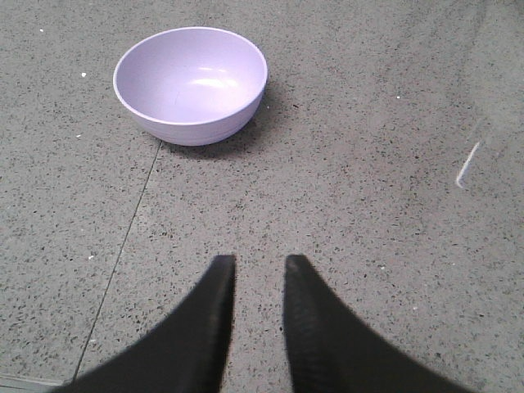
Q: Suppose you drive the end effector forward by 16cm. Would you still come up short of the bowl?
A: yep
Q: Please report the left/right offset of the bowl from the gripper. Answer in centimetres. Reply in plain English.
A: About 6.8cm to the left.
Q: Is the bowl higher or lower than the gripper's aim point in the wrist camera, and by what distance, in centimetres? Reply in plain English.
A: That's 1.8cm up, gripper frame.
